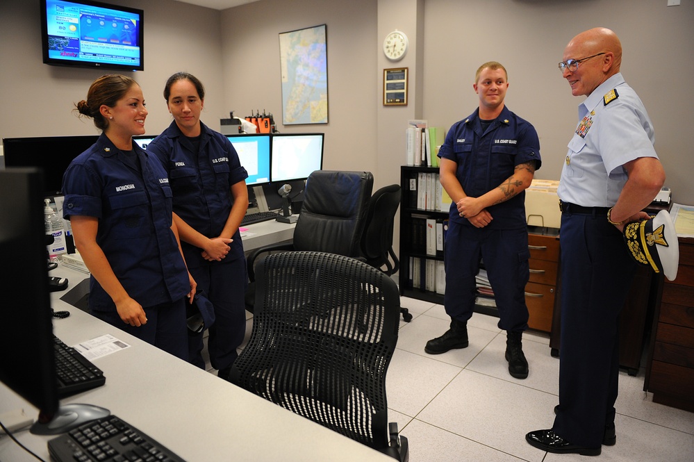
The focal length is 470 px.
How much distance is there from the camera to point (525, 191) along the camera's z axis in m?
2.92

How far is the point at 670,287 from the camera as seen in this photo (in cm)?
223

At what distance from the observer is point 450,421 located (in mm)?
2207

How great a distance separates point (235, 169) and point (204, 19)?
3.56 meters

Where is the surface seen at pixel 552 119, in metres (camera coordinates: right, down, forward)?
(1.49, -0.81, 3.39)

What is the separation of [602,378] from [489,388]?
0.74 meters

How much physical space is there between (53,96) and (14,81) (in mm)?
303

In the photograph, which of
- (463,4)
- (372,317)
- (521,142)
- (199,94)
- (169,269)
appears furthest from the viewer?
(463,4)

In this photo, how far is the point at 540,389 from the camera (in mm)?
2479

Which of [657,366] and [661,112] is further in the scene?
[661,112]

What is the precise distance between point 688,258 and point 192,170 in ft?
7.68

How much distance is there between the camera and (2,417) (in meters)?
1.00

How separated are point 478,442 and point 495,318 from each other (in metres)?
1.48

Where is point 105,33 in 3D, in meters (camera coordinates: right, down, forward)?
(-2.15, -1.76, 4.16)

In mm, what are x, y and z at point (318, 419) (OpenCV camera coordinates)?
(-81, 537, 1335)

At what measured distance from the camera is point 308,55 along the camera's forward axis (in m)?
4.61

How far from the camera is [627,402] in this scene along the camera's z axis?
2.37 metres

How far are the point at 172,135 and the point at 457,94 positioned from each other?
243cm

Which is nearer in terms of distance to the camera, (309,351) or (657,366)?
(309,351)

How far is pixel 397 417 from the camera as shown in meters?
2.24

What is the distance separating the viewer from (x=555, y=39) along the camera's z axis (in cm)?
331

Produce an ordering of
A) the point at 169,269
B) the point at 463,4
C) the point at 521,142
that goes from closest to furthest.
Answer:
the point at 169,269 < the point at 521,142 < the point at 463,4
